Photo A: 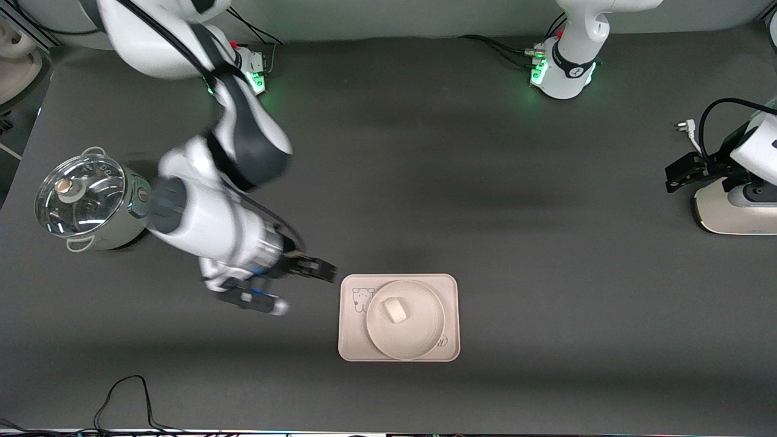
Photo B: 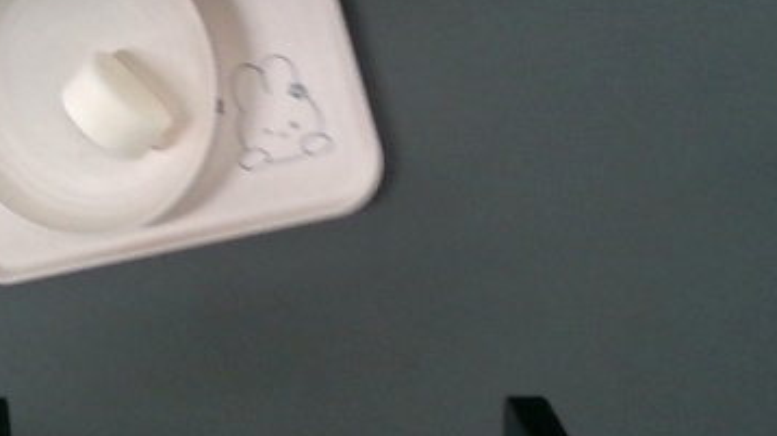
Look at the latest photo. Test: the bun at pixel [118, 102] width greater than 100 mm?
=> No
